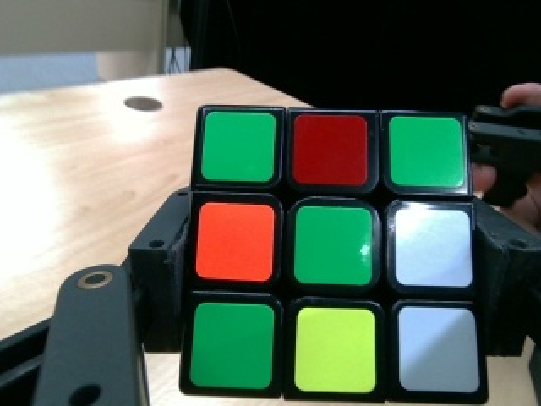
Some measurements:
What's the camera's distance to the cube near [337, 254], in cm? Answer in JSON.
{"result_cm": 7.8}

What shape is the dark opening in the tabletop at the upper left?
It is round, appearing as an oval from this angle.

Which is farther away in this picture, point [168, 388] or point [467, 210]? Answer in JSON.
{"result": "point [168, 388]"}

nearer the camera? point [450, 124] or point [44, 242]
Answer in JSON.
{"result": "point [450, 124]"}

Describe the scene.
A black-framed puzzle cube with colored stickers is held between dark gripper jaws above a light wooden table. The face toward the camera shows green, red, orange, yellow and whitish squares. A hand is partly visible at the right edge, and the background behind the cube is mostly black.

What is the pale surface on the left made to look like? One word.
Wood

